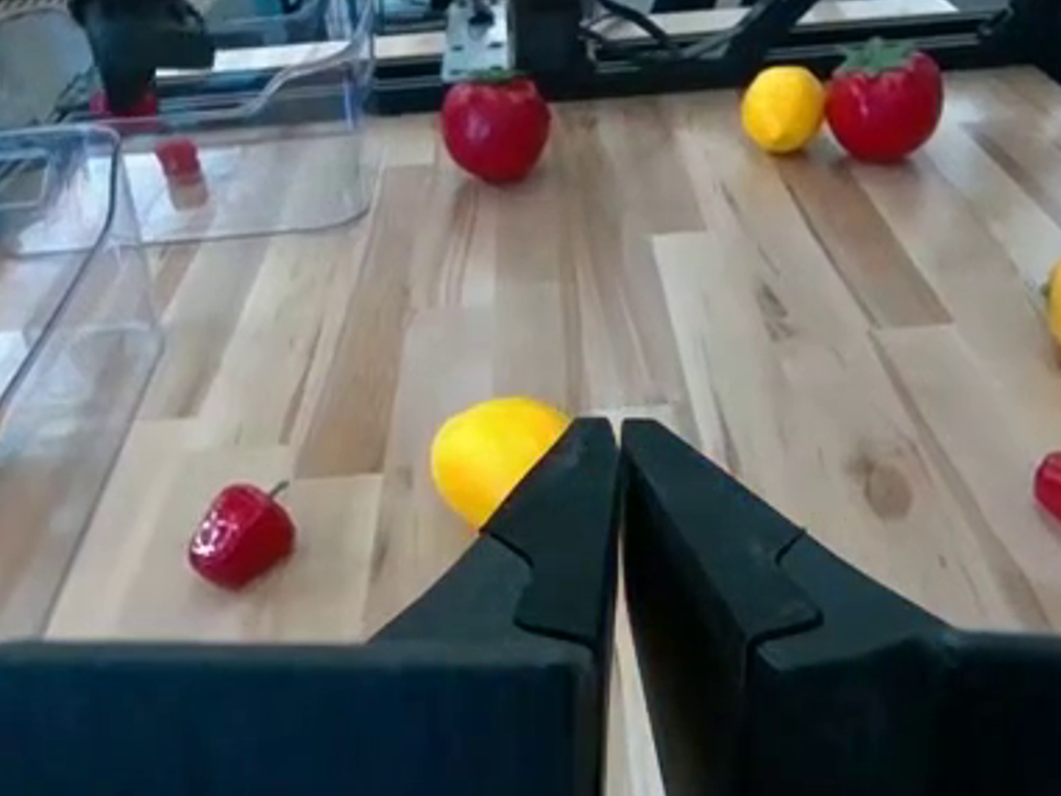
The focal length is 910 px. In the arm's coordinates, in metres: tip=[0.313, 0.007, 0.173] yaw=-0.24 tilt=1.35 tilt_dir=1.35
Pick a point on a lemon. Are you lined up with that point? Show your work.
Lemon: at (497, 460)
Spot straight below the gripper: below the image
Offset right in the image ≈ -0.038 m
Offset up in the image ≈ 0.154 m
Image right, in the arm's axes = (cos(yaw), sin(yaw)) = (cos(-0.24), sin(-0.24)) = (0.971, -0.238)
Image up, in the arm's axes = (-sin(yaw), cos(yaw)) = (0.238, 0.971)
Move = offset right × image right + offset up × image up = -0.038 × (0.971, -0.238) + 0.154 × (0.238, 0.971) = (0.000, 0.159) m
Target = tip + move = (0.313, 0.007) + (0.000, 0.159) = (0.313, 0.166) m
Distance to move = √(0.000² + 0.159²) = 0.159 m
Lined up (within 0.02 m)? 0.159 ≥ 0.02, so no
